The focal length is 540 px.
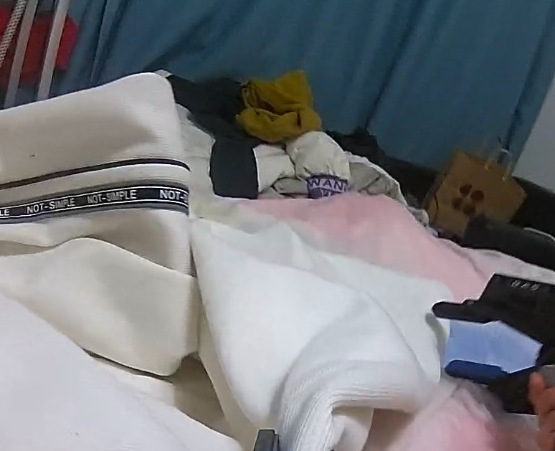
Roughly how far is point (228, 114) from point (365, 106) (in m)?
0.67

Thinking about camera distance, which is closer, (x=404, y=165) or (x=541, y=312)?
(x=541, y=312)

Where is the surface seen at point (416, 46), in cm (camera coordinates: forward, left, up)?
(185.4, -49.4, 67.0)

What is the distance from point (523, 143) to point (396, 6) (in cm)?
88.1

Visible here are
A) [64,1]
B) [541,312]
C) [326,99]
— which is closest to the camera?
[541,312]

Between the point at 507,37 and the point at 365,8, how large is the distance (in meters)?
0.65

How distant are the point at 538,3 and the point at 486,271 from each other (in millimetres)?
1721

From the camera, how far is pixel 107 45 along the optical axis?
152.1 centimetres

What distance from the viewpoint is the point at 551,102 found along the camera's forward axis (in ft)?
6.96

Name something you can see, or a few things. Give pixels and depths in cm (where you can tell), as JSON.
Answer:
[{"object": "cream-white garment", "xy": [3, 321]}, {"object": "brown paper bag", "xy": [476, 192], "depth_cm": 189.7}]

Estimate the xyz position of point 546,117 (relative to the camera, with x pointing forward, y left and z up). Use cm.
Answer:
(214.4, -116.7, 51.6)

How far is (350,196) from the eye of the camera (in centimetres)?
89.7

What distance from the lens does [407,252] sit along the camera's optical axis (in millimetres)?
737

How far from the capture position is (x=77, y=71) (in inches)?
59.51

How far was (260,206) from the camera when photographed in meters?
0.80

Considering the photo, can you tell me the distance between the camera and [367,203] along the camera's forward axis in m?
0.86

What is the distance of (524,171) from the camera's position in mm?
2207

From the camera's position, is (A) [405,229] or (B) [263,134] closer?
(A) [405,229]
